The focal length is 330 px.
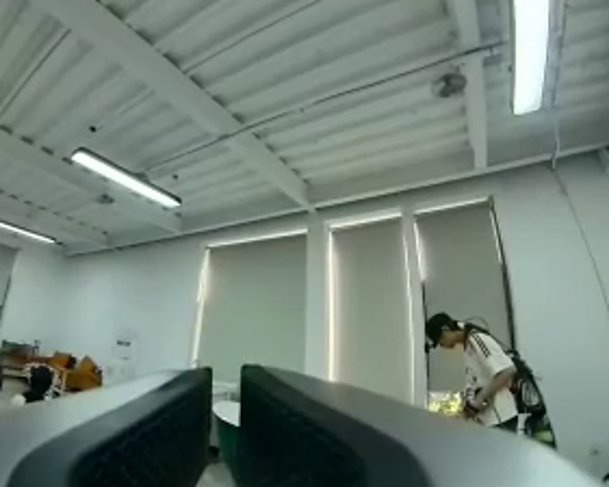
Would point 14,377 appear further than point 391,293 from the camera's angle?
Yes

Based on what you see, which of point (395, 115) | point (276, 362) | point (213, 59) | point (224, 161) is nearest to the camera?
point (213, 59)

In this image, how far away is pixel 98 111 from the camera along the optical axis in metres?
2.11

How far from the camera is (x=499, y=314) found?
2.77 meters

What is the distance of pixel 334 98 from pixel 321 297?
2029 millimetres

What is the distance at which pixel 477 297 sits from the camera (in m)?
2.89

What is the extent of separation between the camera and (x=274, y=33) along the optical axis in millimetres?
1675

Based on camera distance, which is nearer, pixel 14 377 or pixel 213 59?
pixel 213 59

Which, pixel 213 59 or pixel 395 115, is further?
pixel 395 115

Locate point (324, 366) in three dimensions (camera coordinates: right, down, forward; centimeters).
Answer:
(21.1, 118.3, 315.0)

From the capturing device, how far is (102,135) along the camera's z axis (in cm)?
240.7

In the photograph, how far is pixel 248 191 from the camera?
3.54m

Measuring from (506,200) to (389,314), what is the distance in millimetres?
1494

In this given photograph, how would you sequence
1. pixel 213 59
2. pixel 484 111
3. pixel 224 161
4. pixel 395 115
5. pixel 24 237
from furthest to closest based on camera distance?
1. pixel 24 237
2. pixel 224 161
3. pixel 395 115
4. pixel 484 111
5. pixel 213 59

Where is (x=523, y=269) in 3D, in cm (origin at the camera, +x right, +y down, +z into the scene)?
(186.9, 25.1, 270.0)

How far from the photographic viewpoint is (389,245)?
10.955ft

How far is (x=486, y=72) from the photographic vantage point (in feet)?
6.53

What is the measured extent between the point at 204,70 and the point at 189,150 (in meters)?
0.98

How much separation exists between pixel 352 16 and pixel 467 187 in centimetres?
210.3

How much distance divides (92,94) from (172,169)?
1205mm

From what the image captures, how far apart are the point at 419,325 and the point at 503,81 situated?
2070 millimetres

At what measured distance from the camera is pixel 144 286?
4.51m

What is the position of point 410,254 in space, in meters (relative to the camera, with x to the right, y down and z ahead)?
(1.018, 0.112, 3.202)
